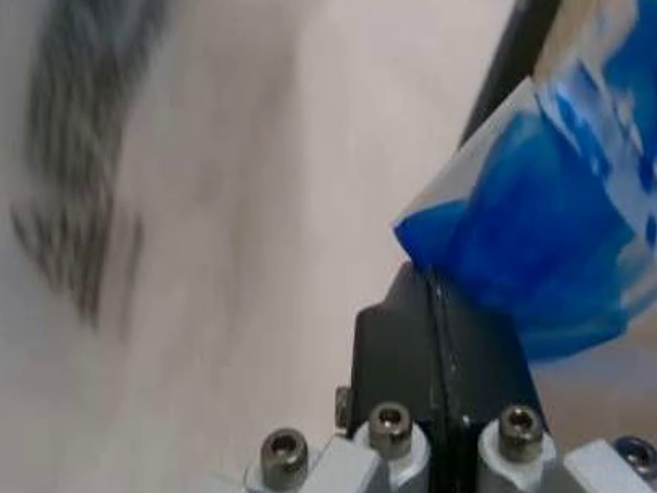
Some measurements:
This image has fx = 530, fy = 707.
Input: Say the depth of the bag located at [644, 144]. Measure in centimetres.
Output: Maybe 11.5 cm.
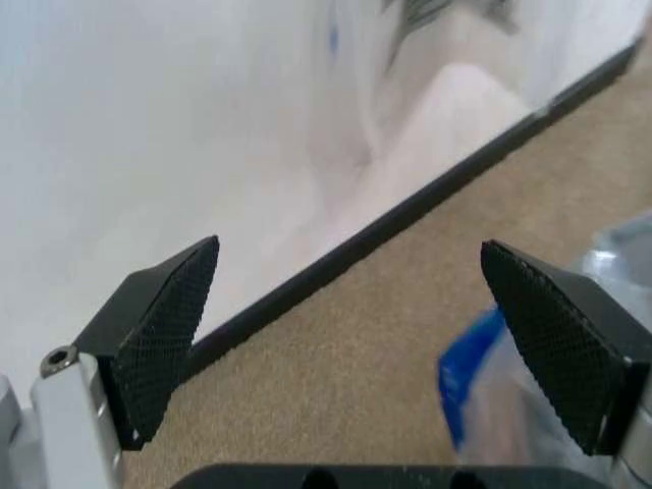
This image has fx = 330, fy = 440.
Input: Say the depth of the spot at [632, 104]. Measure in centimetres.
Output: Maybe 60.0 cm.
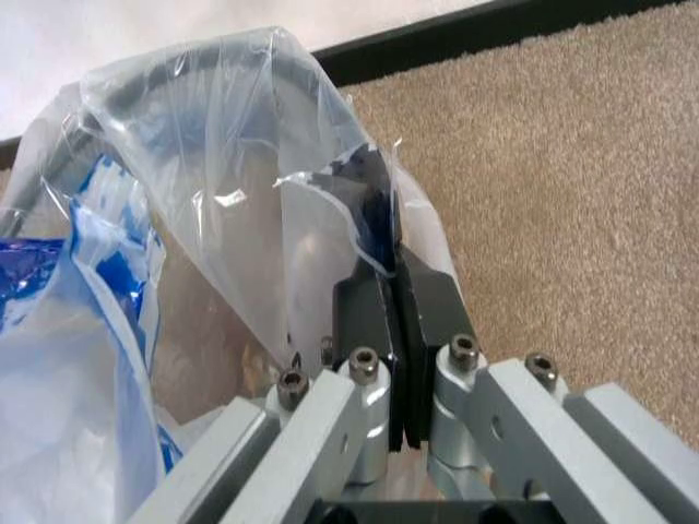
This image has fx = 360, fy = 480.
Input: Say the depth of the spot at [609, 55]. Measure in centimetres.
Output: Maybe 39.9 cm.
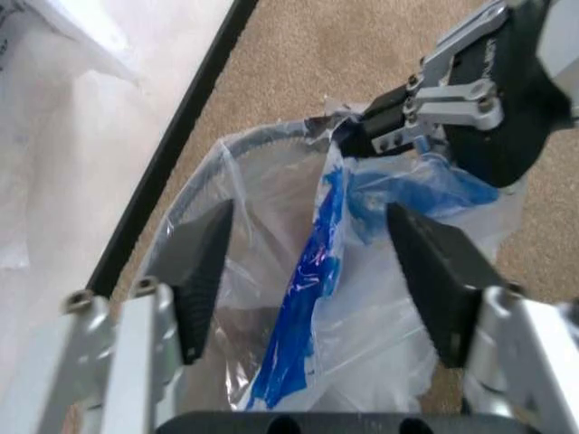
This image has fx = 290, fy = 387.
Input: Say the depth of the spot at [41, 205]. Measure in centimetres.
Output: Maybe 37.2 cm.
